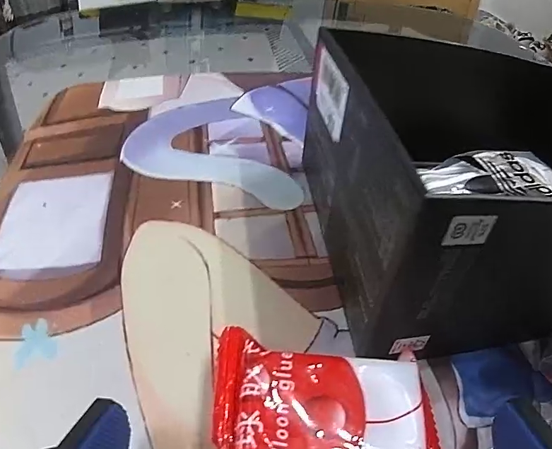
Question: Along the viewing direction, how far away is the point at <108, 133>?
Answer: 23.8 centimeters

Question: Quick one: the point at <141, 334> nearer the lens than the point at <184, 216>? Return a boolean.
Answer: true

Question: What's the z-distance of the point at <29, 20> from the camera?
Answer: 158.3 centimeters

